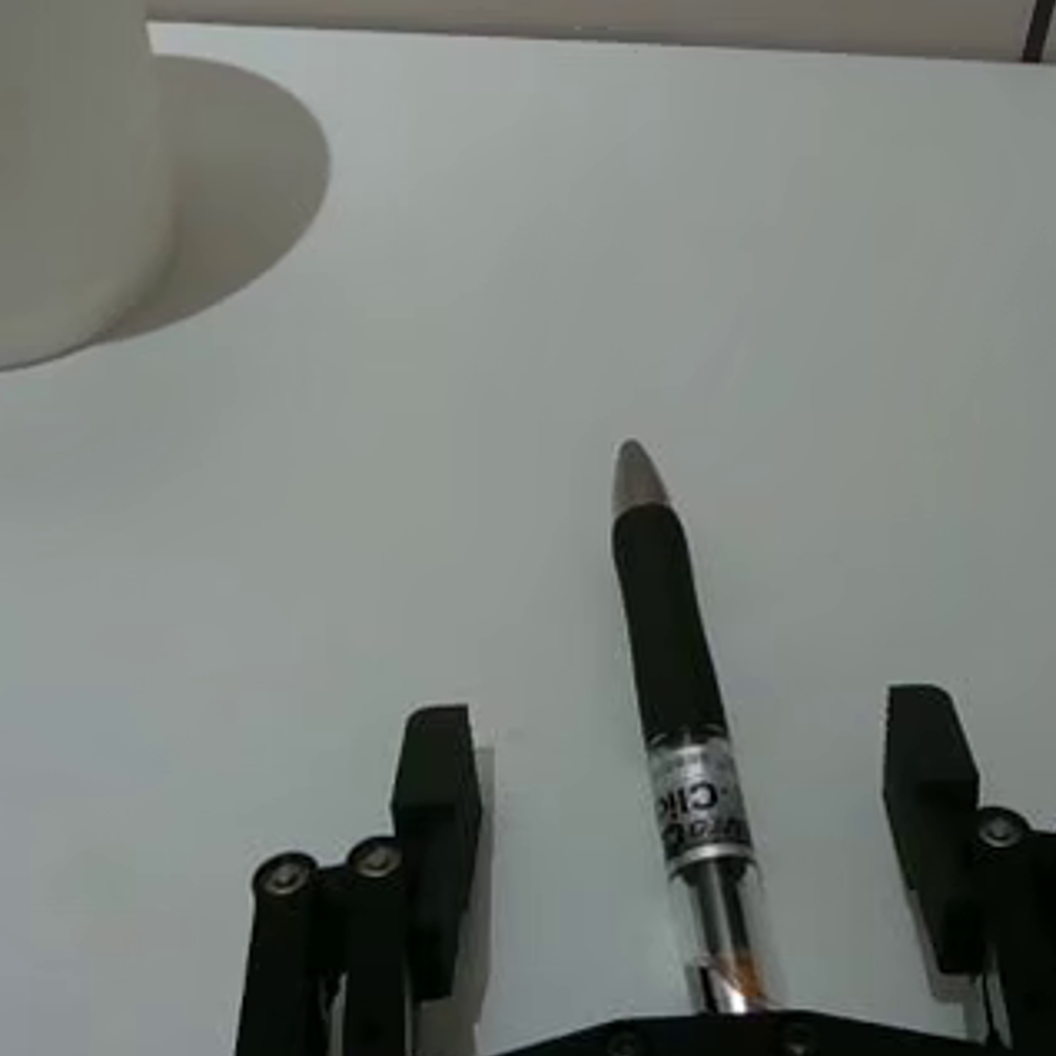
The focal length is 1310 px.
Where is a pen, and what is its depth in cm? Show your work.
Position in the image: (715, 888)
Edge pixels: (646, 736), (724, 720)
Size in pixels = sqrt((724 - 646)^2 + (736 - 720)^2) = 80 px
Real size ≈ 1.1 cm
Depth = focal length * real size / size in pixels = 1310 * 1.1 / 80 = 18.0 cm
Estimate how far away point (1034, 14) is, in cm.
30.0
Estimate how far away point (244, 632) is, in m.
0.21
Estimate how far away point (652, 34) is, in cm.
30.7
